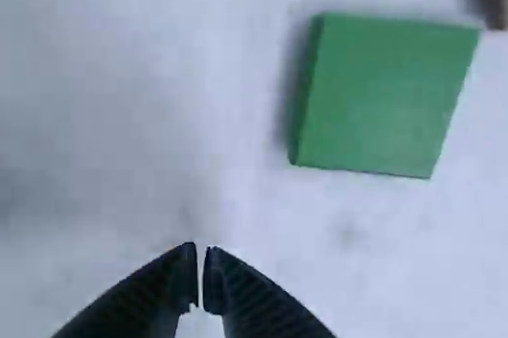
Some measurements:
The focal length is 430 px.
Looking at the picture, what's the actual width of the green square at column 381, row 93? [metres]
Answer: Close to 0.039 metres.
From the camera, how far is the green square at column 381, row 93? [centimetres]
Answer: It's about 9.8 centimetres away.
